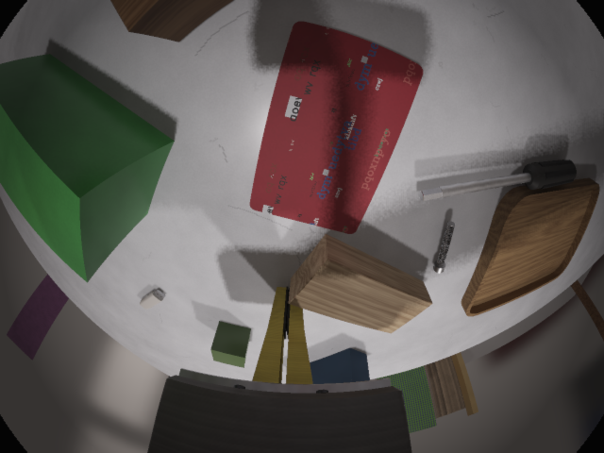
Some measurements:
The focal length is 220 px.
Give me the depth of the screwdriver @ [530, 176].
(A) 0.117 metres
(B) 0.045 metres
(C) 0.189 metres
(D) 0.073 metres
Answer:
D
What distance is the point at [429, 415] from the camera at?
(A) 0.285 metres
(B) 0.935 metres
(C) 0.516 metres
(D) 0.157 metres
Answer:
B
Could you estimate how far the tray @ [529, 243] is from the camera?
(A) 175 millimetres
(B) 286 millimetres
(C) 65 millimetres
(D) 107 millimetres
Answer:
D
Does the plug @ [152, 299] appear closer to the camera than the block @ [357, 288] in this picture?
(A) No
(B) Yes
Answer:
A
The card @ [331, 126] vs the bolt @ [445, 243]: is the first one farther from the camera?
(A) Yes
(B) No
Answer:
B
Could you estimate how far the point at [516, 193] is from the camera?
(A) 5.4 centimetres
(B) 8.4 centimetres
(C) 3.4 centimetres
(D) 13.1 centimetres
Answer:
B
